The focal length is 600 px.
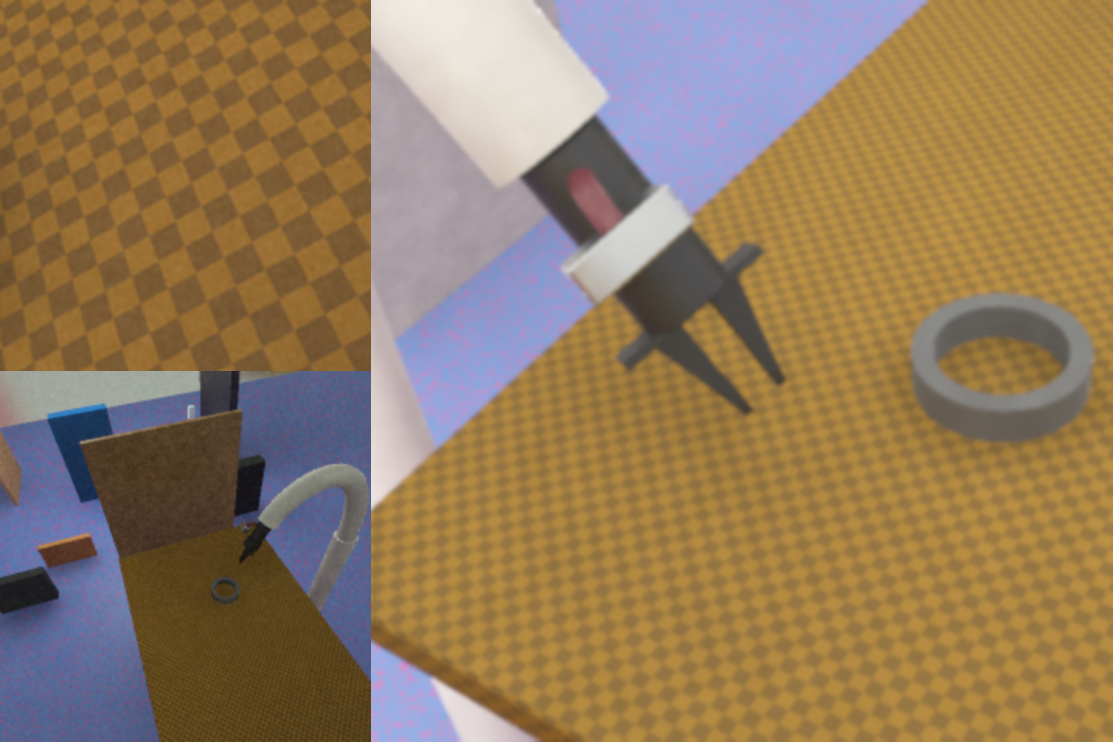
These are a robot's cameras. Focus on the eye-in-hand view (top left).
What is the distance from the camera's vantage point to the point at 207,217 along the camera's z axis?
0.525 feet

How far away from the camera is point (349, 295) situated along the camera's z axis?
0.136m

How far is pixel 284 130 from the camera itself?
161 millimetres

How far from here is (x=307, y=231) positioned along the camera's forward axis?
14.7 centimetres

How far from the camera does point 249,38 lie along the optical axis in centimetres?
18.0
